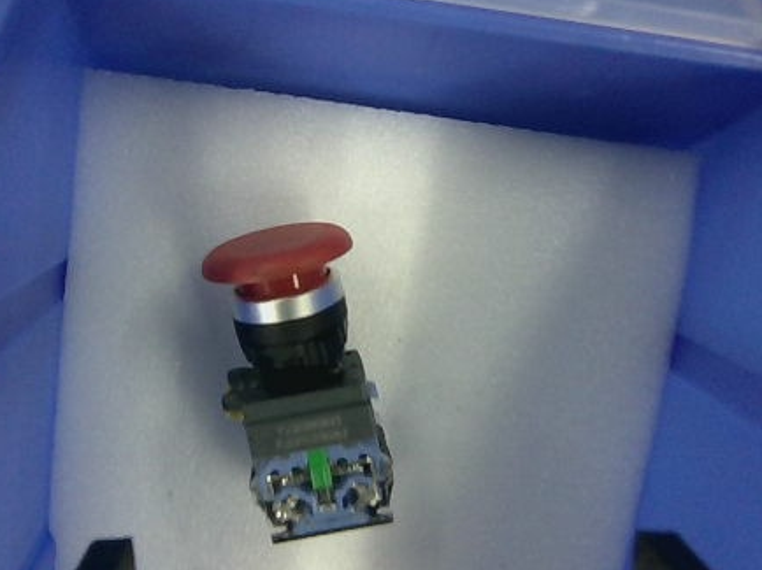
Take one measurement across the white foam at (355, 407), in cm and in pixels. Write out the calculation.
True span ≈ 17.2 cm
Edges: (61, 368), (646, 446)
Span in pixels = √((646 − 61)² + (446 − 368)²) = 590 px
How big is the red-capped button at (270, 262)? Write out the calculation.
True span ≈ 3.7 cm
Edges: (205, 276), (349, 247)
Span in pixels = √((349 − 205)² + (276 − 247)²) = 147 px
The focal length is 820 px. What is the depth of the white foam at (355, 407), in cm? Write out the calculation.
Depth = focal length × true span ÷ span in pixels = 820 × 17.2 ÷ 590 = 23.9 cm
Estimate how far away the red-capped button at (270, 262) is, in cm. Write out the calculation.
Depth = focal length × true span ÷ span in pixels = 820 × 3.7 ÷ 147 = 20.6 cm
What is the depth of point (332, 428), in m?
0.20
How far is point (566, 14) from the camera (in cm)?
18.5
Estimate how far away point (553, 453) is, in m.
0.24
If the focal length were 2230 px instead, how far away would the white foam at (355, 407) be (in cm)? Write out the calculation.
Depth = focal length × true span ÷ span in pixels = 2230 × 17.2 ÷ 590 = 65.0 cm
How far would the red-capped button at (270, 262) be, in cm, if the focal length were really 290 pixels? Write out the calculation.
Depth = focal length × true span ÷ span in pixels = 290 × 3.7 ÷ 147 = 7.3 cm
